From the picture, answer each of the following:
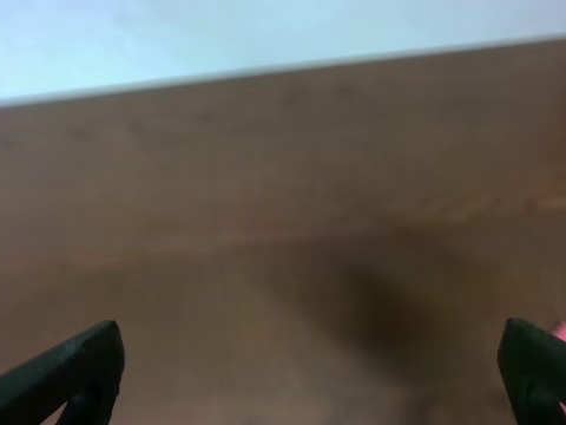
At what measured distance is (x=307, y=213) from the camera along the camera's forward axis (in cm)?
46.4

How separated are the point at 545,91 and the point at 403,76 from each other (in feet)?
0.69

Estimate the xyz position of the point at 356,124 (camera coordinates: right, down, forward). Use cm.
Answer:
(10.7, -12.7, 54.6)

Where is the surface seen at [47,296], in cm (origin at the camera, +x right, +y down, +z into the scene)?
(-25.8, 9.3, 43.6)

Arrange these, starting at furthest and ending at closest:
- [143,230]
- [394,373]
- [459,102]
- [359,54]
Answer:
[359,54], [459,102], [143,230], [394,373]

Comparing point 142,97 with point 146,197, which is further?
point 142,97

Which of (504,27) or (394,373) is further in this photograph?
(504,27)

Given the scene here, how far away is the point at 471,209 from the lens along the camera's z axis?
0.44 m

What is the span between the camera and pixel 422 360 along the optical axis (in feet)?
1.15

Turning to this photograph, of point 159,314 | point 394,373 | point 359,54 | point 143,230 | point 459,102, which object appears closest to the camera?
point 394,373

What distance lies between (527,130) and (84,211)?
60.2cm

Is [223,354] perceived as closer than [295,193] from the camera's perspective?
Yes

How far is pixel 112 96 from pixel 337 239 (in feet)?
1.51

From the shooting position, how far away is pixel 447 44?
2.001ft

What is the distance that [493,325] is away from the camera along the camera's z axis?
1.180 ft

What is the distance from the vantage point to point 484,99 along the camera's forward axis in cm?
55.0

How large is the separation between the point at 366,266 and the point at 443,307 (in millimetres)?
89

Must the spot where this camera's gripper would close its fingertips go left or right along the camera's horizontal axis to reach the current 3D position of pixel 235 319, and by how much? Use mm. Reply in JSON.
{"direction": "left", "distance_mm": 54}

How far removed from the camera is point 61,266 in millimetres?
459

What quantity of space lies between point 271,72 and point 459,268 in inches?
17.04

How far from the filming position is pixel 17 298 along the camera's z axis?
17.32 inches

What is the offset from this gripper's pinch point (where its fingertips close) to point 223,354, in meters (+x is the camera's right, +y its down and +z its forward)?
(-0.063, 0.103, 0.281)

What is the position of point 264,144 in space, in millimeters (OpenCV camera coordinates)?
(-25, -95, 542)

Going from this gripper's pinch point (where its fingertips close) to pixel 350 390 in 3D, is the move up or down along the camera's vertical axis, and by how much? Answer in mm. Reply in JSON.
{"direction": "down", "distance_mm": 126}

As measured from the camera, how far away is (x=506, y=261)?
397 mm

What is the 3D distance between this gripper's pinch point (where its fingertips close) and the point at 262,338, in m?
0.30

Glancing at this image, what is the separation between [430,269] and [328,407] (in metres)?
0.17
